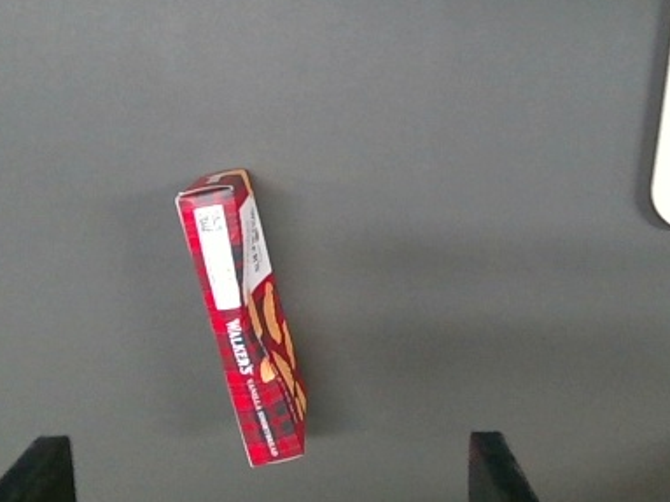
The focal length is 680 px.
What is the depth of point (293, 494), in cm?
62.7
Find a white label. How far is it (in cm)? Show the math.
Location: (209, 219)
Endpoints: (207, 207), (228, 308)
Size in the image = sqrt((228 - 207)**2 + (308 - 207)**2) = 103 px
Real size ~ 7.4 cm
Depth = focal length * real size / size in the image = 680 * 7.4 / 103 = 48.9 cm
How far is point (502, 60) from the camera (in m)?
0.546
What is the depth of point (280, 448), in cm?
51.0
